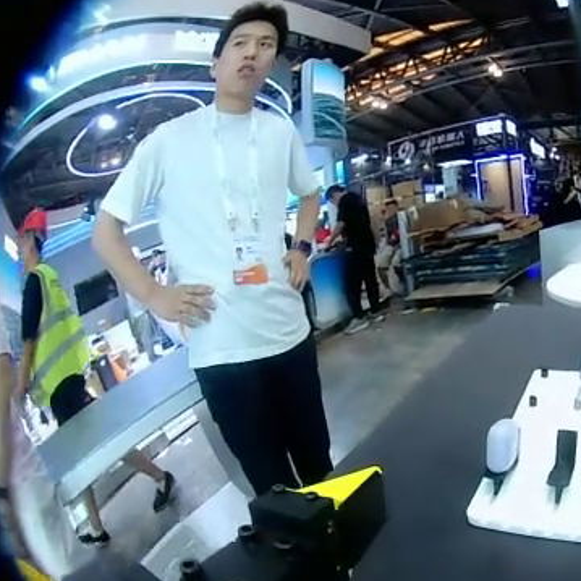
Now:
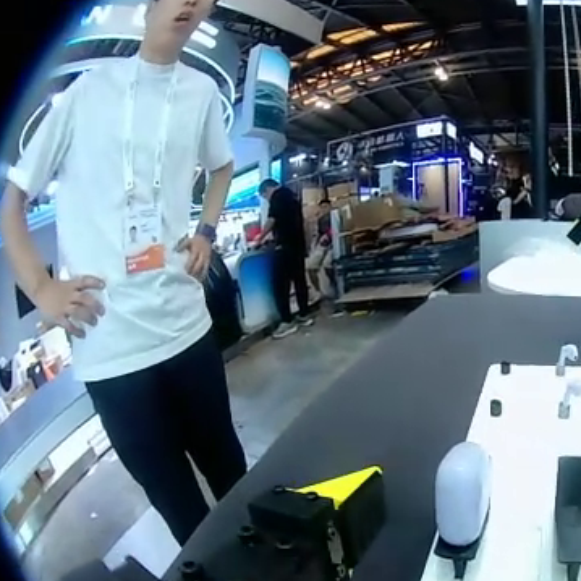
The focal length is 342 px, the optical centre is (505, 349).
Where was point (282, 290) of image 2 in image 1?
[353, 288]
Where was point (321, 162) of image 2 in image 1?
[383, 162]
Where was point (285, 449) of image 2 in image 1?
[389, 426]
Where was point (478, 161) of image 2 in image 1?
[540, 156]
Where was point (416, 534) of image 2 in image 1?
[475, 474]
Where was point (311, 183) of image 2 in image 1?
[375, 182]
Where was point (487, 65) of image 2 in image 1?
[540, 59]
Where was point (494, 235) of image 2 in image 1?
[553, 242]
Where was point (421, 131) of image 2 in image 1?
[481, 130]
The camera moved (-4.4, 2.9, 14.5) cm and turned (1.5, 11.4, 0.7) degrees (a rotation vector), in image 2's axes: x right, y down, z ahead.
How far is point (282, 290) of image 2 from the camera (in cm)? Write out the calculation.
Match in image 1: (353, 288)
Lens distortion: too large to triangulate
Depth ~ 247.7 cm
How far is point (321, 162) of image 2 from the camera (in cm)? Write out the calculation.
Match in image 1: (383, 162)
Lens distortion: too large to triangulate
Depth ~ 460.9 cm
